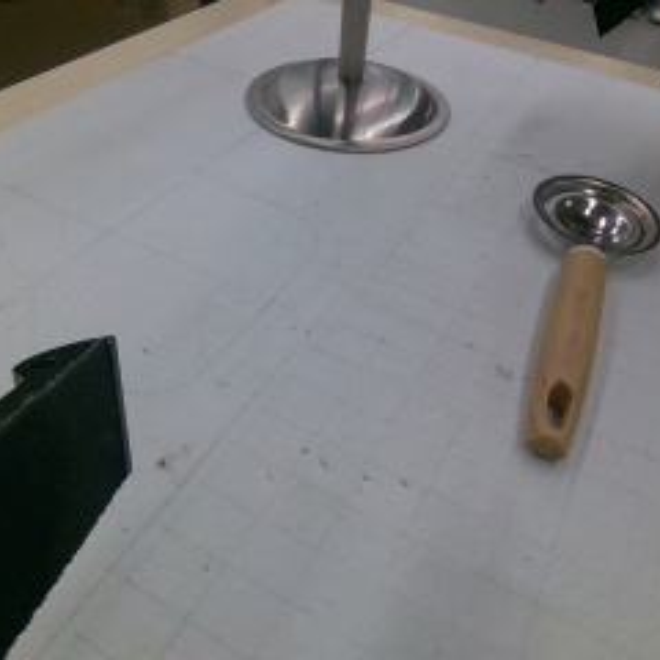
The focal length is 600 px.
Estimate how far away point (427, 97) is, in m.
0.440
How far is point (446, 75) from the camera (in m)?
0.494
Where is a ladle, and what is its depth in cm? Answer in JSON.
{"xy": [598, 213], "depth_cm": 34.4}
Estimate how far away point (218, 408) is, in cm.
23.9
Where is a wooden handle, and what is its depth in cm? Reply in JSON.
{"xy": [567, 339], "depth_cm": 25.7}
